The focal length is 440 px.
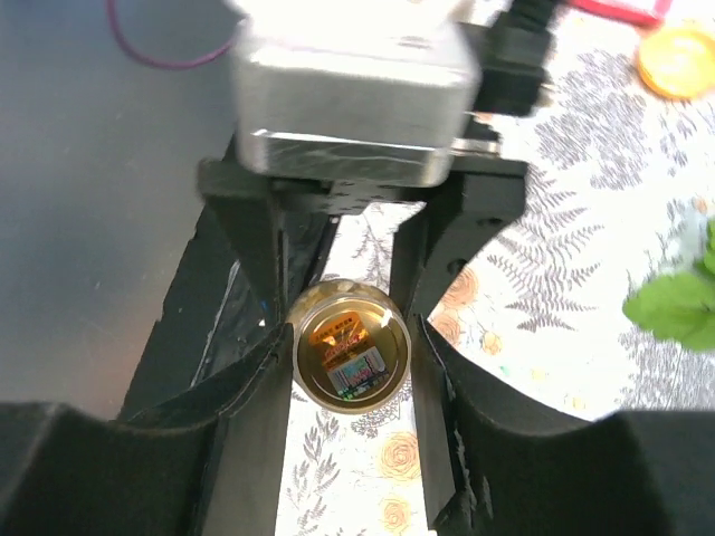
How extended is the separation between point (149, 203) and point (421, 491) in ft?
1.18

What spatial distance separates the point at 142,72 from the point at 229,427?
51.5 cm

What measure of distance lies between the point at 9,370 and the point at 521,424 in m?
0.48

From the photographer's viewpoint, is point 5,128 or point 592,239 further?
point 5,128

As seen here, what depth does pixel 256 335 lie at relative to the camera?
38.5 centimetres

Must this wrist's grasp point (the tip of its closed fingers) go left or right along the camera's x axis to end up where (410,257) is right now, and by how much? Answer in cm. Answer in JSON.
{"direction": "right", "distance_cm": 2.4}

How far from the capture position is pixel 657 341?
0.35m

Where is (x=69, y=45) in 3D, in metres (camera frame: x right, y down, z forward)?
(-0.328, -0.259, 0.494)

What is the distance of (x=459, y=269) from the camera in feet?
0.57

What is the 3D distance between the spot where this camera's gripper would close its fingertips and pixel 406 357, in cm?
2.0

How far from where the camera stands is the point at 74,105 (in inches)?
18.51

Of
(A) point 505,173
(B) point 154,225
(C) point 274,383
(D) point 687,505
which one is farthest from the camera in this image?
(B) point 154,225

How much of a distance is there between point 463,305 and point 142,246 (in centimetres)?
30.2

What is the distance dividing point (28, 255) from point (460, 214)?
45.9 centimetres

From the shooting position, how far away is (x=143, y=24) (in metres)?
0.49

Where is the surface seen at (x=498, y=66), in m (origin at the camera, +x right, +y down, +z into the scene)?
(0.025, -0.037, 0.078)

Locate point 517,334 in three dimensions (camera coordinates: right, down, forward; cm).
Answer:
(13.1, 5.1, 36.0)

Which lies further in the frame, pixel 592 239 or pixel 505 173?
pixel 592 239

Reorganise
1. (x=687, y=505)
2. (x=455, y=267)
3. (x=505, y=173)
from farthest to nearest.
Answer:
1. (x=455, y=267)
2. (x=505, y=173)
3. (x=687, y=505)

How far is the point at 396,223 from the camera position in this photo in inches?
15.57

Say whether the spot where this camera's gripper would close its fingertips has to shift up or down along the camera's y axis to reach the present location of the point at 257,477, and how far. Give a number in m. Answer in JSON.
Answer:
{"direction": "down", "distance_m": 0.023}

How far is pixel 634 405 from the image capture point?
33.7 centimetres

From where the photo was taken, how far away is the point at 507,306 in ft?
1.20

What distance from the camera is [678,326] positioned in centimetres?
34.5

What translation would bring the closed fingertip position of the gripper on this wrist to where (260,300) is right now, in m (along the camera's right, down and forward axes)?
(-0.039, -0.008, 0.032)

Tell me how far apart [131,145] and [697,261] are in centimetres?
52.2

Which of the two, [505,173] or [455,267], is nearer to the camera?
[505,173]
